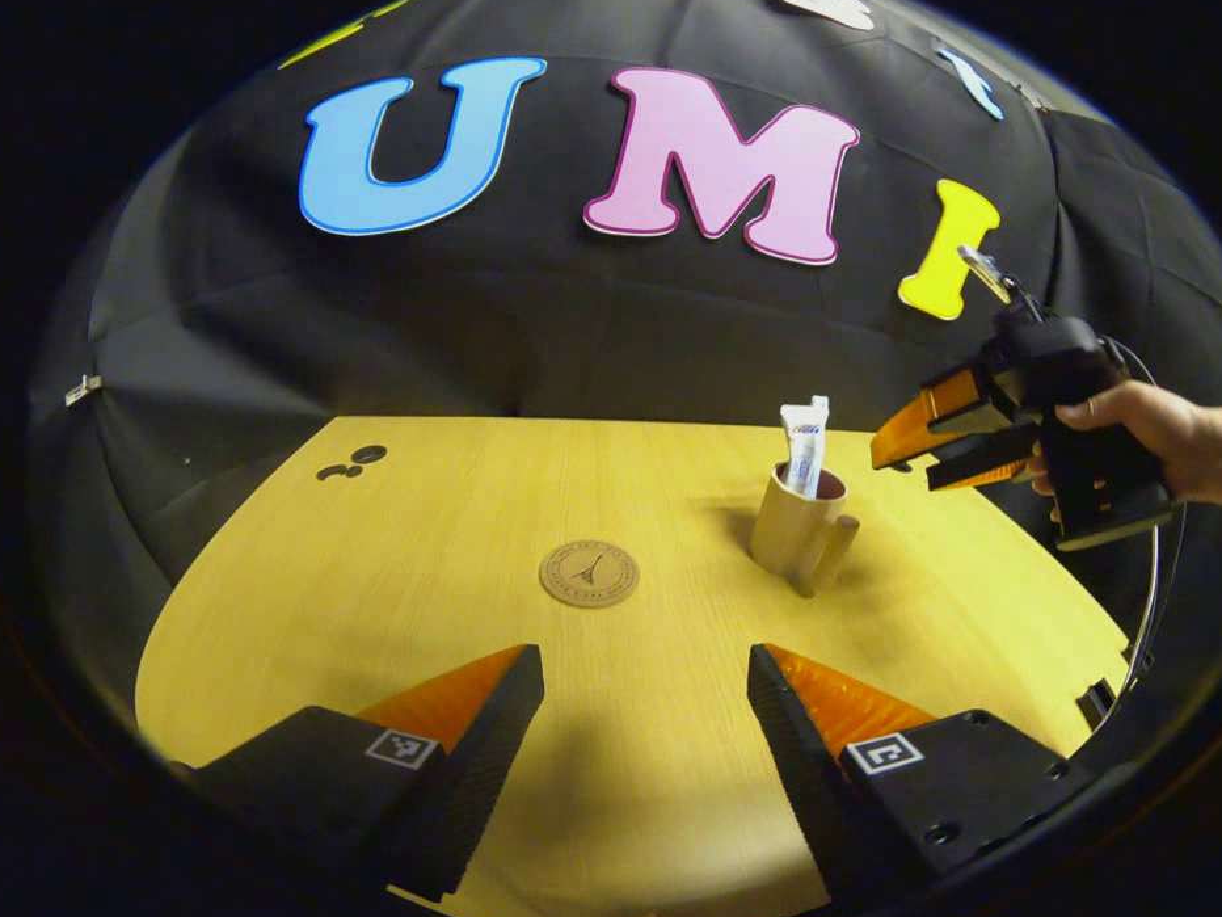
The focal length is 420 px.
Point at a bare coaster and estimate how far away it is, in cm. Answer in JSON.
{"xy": [589, 571], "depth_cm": 36.8}
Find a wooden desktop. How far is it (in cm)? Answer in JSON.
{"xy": [365, 601], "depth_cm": 28.5}
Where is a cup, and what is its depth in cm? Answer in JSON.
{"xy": [795, 526], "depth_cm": 36.2}
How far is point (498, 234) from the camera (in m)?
0.42
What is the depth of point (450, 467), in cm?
48.5
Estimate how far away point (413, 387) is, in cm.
54.7
